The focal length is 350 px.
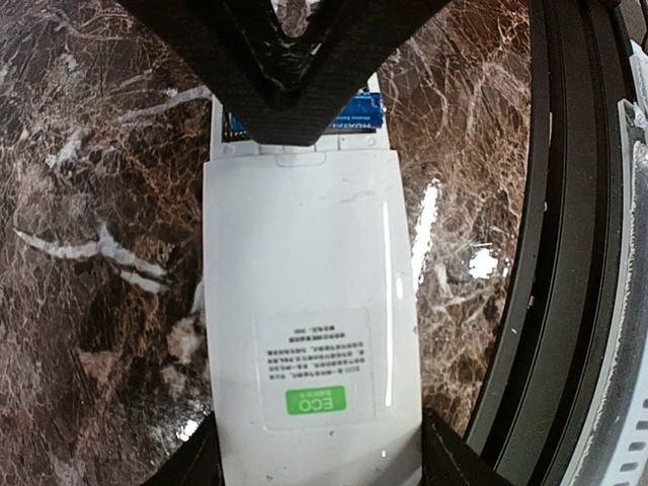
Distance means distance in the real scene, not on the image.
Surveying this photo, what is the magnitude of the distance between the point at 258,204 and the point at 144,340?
5.8cm

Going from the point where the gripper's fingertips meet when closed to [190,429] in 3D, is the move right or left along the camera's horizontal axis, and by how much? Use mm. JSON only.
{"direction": "left", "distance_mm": 42}

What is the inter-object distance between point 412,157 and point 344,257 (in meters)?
0.048

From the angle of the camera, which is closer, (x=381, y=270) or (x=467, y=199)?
(x=381, y=270)

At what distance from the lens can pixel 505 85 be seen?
0.119 m

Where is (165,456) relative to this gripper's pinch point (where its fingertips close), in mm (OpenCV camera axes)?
(-52, 16, 0)

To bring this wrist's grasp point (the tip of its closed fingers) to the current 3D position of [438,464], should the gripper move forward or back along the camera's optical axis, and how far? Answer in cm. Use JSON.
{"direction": "back", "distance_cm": 1.8}

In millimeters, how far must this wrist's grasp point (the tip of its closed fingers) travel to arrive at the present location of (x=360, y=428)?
17

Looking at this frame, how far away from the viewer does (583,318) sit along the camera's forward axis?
106 mm

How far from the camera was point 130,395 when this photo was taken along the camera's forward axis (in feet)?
0.312

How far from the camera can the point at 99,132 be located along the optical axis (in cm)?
10.7

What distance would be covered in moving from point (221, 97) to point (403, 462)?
0.318 ft

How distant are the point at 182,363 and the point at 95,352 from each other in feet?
0.107

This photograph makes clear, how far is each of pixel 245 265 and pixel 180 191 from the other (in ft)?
0.129

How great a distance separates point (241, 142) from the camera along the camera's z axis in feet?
0.307

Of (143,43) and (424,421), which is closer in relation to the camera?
(424,421)

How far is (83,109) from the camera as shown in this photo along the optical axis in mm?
108

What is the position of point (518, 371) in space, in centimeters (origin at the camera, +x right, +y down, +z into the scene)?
(7.2, 4.5, 10.3)

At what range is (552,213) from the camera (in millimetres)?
113

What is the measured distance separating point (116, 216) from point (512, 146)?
0.476 feet

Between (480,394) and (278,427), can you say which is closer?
(278,427)

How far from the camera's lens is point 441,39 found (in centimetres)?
12.0

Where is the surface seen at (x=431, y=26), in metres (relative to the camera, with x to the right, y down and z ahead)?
(0.049, -0.091, 0.121)

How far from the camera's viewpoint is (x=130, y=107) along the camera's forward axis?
10.9 cm

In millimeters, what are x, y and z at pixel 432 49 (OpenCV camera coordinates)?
(47, -78, 119)
